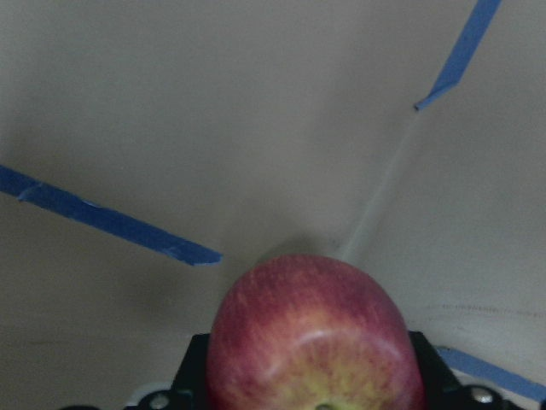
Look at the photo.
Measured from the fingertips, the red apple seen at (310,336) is 4.8 centimetres away.
